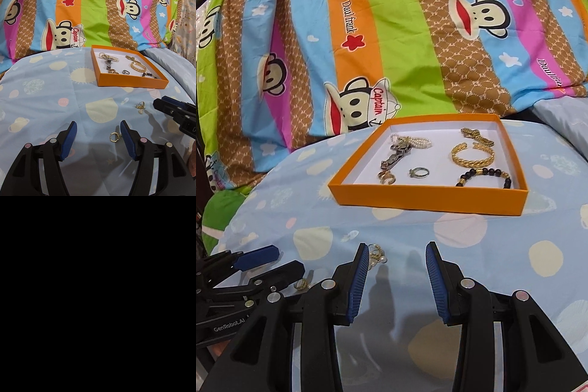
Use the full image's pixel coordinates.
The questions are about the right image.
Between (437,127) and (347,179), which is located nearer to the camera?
(347,179)

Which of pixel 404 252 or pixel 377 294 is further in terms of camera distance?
pixel 404 252

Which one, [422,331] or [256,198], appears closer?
[422,331]

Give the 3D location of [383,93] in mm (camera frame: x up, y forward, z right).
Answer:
(267, 438, -23)

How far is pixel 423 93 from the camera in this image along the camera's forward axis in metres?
0.422

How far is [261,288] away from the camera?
3.81 inches

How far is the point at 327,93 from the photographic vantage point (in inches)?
17.92

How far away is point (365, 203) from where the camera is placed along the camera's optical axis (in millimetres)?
205

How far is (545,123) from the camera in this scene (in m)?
0.271

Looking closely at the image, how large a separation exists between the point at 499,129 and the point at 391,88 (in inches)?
11.79

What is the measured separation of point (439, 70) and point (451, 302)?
1.574 ft

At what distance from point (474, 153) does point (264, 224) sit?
0.330 metres

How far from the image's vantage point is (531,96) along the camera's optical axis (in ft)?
0.944

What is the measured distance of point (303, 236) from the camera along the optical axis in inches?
7.76

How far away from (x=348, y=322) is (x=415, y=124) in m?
0.332

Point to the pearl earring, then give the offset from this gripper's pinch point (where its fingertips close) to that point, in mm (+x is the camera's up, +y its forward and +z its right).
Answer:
[377, 255], offset (-10, 30, -18)

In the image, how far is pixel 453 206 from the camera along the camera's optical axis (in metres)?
0.166

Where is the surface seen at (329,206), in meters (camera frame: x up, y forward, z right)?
(-0.013, 0.229, -0.080)
